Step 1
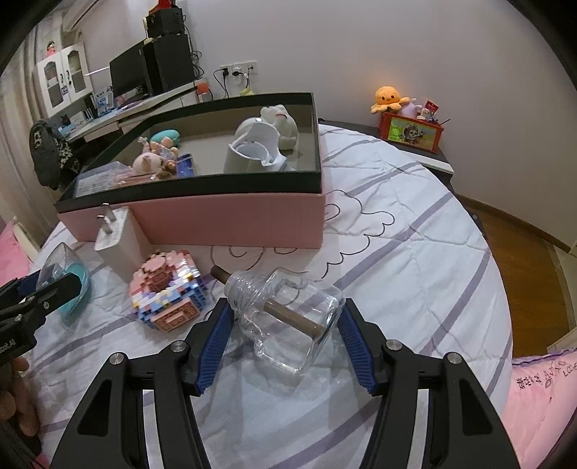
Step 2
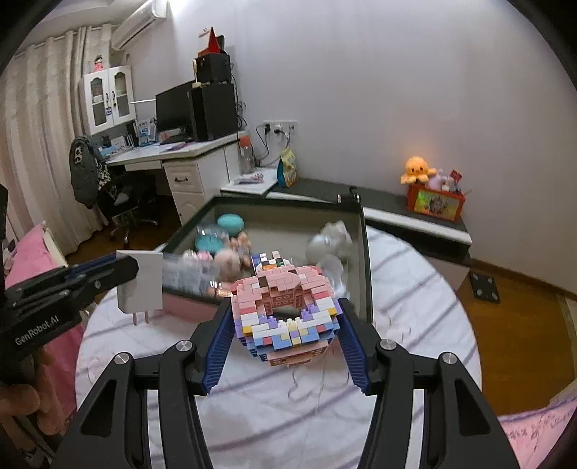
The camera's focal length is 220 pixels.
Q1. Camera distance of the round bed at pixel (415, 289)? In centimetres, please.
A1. approx. 26.7 cm

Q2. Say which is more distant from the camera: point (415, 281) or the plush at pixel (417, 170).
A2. the plush at pixel (417, 170)

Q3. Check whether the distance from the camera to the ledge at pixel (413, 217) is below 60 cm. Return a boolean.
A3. false

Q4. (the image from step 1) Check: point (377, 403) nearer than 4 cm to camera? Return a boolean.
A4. false

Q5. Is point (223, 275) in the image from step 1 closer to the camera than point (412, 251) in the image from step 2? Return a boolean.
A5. true

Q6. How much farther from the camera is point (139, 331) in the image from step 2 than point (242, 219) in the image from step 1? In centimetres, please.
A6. 9.6 cm

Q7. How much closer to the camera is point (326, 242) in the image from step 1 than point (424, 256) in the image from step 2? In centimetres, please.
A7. 81.0 cm

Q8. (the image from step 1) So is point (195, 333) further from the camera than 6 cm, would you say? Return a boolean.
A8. true

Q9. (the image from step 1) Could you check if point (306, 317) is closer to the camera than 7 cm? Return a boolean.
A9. false

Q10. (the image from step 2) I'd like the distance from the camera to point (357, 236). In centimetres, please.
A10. approx. 36.2 cm

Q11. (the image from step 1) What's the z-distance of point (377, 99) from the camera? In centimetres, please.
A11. approx. 85.7 cm

